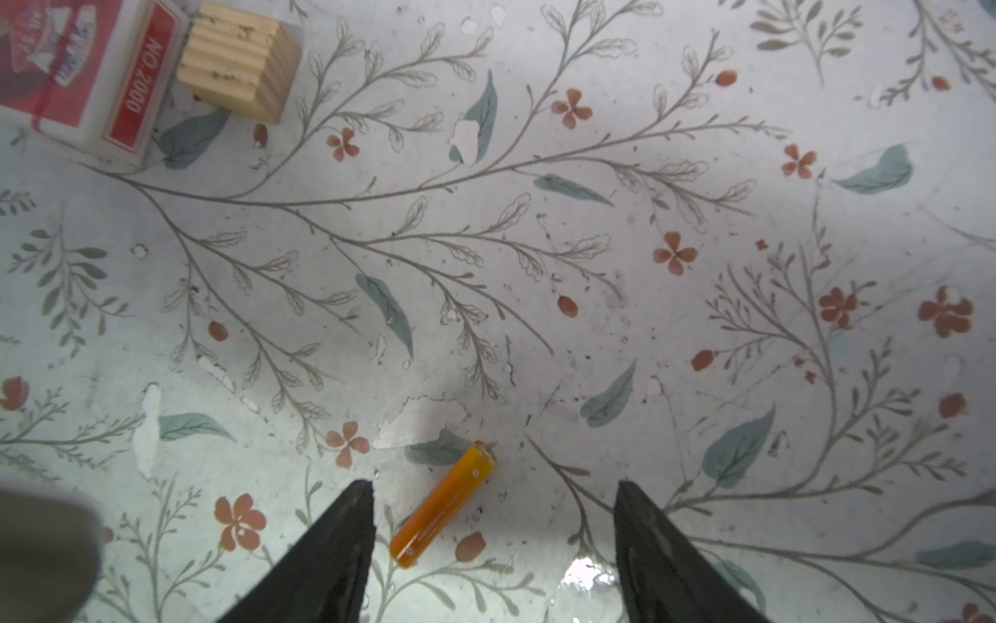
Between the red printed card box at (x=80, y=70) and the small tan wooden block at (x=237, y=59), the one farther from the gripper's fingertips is the red printed card box.
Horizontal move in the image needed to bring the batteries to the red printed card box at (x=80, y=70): left.
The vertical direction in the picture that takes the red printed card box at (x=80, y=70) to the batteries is down.
